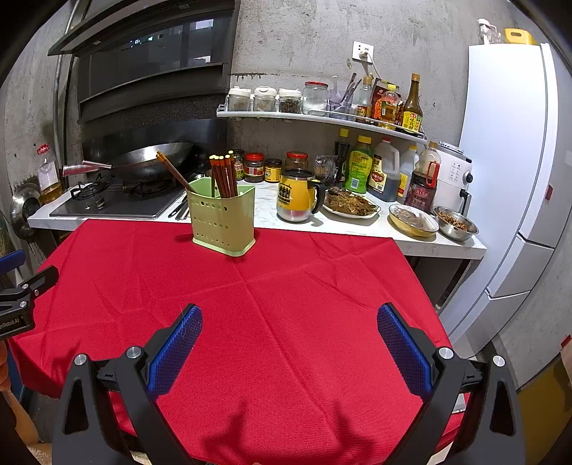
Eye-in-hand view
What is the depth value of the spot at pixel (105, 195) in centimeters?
about 67.6 cm

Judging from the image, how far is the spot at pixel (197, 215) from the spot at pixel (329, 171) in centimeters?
about 57.1 cm

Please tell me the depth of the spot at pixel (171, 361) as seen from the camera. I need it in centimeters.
about 7.1 cm

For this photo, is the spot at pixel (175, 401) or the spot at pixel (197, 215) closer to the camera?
the spot at pixel (175, 401)

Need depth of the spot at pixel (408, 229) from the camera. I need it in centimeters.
about 59.1 cm

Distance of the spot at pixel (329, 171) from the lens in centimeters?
about 82.4 cm

